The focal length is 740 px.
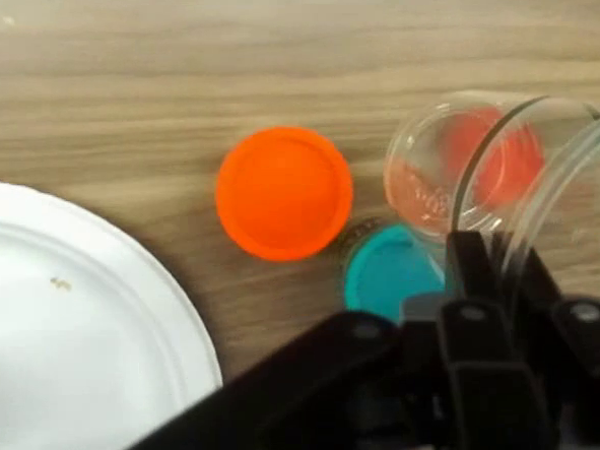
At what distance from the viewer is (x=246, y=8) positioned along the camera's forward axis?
1.036 feet

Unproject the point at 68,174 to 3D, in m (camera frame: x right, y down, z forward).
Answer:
(-0.097, -0.022, 0.319)

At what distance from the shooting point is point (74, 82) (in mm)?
312

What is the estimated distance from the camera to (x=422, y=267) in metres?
0.298

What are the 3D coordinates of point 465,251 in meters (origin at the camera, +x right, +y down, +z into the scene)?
(0.034, 0.005, 0.153)

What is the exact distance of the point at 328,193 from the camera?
0.938 ft

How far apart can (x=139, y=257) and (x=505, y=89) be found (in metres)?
0.181

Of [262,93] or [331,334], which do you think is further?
[262,93]

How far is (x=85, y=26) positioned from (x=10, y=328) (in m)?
0.131

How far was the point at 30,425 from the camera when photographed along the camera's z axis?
0.340 meters

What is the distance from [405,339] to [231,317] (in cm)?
22.4

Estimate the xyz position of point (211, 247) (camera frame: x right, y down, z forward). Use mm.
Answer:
(-39, 10, 336)

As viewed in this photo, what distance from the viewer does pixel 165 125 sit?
1.053 feet

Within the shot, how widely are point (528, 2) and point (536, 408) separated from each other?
0.281 m

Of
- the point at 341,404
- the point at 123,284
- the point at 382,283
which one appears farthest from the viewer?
the point at 123,284

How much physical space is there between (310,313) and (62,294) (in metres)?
0.109

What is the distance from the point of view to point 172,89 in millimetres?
318

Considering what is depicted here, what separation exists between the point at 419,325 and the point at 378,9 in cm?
22.3

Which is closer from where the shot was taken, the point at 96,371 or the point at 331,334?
the point at 331,334

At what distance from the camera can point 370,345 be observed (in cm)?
11.6

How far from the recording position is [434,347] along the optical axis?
125mm

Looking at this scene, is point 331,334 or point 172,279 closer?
point 331,334

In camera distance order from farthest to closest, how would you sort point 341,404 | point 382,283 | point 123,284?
point 123,284, point 382,283, point 341,404
